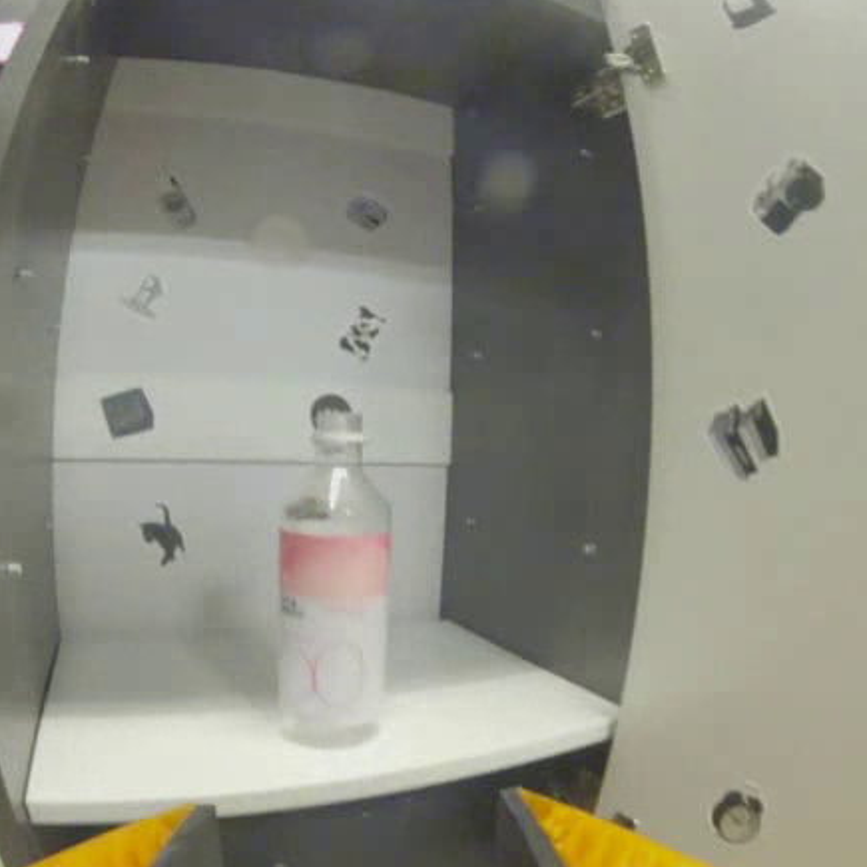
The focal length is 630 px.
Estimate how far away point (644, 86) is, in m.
0.298
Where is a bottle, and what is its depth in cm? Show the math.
Position in the image: (331, 666)
Endpoints: (280, 571), (389, 571)
Span in pixels = 389 - 280 = 109 px
Physical span ≈ 5.7 cm
Distance from the camera = focal length × physical span / span in pixels = 630 × 5.7 / 109 = 32.9 cm
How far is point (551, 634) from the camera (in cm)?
43.1
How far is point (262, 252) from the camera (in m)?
0.514
